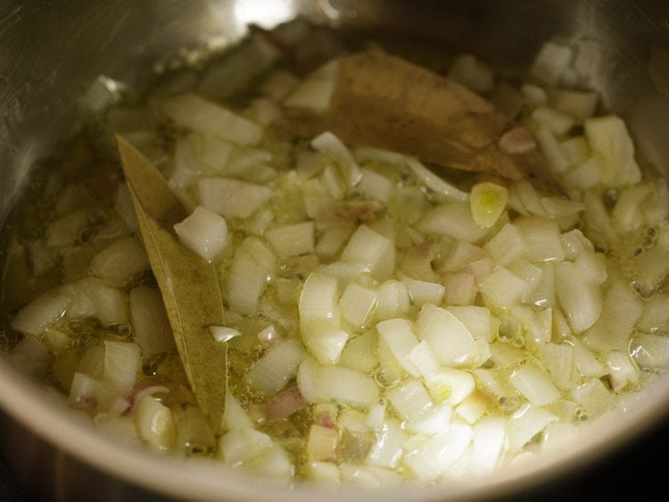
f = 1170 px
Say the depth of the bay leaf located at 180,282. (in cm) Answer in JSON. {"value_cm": 23.9}
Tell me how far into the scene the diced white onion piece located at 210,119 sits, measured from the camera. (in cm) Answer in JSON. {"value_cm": 27.2}
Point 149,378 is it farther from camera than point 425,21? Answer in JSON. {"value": false}
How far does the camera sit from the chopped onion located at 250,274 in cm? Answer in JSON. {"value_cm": 24.7}
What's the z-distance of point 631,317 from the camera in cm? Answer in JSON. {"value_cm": 24.1}
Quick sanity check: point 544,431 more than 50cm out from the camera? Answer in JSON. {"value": false}
